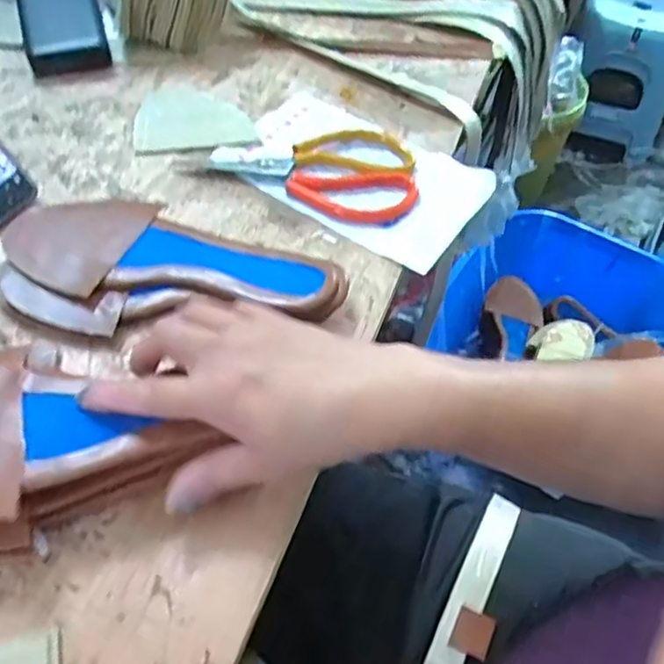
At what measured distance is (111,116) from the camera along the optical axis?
22.12 inches

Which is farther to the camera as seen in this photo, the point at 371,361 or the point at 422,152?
the point at 422,152

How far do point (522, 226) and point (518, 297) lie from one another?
16.0 centimetres

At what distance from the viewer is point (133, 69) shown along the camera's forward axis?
602 millimetres

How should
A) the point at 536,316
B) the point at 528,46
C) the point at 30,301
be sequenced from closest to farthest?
the point at 30,301, the point at 528,46, the point at 536,316

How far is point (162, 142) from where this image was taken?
0.540 metres

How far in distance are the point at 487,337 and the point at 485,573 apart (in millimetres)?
820

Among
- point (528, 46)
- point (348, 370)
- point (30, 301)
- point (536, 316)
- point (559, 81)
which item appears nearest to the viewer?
point (348, 370)

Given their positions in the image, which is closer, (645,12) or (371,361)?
(371,361)

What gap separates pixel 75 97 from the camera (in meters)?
0.579

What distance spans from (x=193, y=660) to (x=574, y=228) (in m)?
1.179

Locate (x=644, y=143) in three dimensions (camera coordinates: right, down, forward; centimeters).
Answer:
(79.4, -47.9, 162.2)

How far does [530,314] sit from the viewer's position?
1.195m

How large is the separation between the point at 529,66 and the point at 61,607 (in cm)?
71.2

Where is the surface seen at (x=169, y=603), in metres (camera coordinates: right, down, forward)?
(-0.082, 0.137, 0.321)

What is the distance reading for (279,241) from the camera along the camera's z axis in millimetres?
483

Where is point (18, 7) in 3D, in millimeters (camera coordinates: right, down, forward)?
(-305, -317, 622)

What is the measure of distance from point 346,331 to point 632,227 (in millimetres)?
1327

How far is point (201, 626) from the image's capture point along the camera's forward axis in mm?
315

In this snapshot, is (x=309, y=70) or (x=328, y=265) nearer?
(x=328, y=265)

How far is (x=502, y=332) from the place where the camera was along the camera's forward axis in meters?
1.187

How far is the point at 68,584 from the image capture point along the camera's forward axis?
1.059 ft

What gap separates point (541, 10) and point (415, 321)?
655mm
